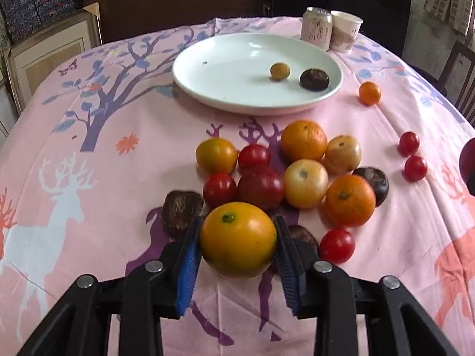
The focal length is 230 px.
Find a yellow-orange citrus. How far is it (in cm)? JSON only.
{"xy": [238, 239], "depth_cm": 9.5}
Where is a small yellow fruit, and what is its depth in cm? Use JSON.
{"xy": [280, 71], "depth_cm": 32.7}
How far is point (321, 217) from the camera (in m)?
0.199
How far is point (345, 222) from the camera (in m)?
0.173
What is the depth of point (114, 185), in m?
0.222
